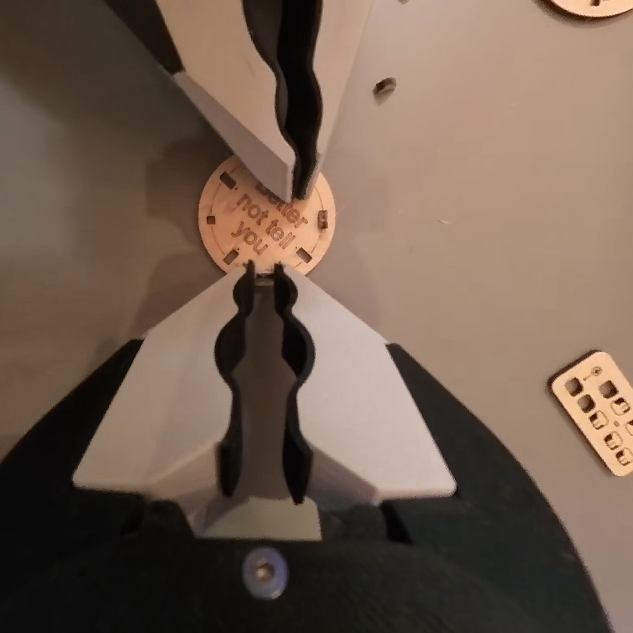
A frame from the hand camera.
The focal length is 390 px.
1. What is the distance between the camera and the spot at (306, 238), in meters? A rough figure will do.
The camera sees the spot at (306, 238) at a depth of 0.15 meters.
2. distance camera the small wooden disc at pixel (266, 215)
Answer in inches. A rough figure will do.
The camera sees the small wooden disc at pixel (266, 215) at a depth of 6 inches.
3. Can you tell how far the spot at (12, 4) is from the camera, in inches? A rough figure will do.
The spot at (12, 4) is at a depth of 5 inches.
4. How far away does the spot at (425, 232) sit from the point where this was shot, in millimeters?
The range from the camera to the spot at (425, 232) is 160 millimeters.
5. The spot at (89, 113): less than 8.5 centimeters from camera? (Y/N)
N
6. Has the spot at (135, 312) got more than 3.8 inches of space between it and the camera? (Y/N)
Y
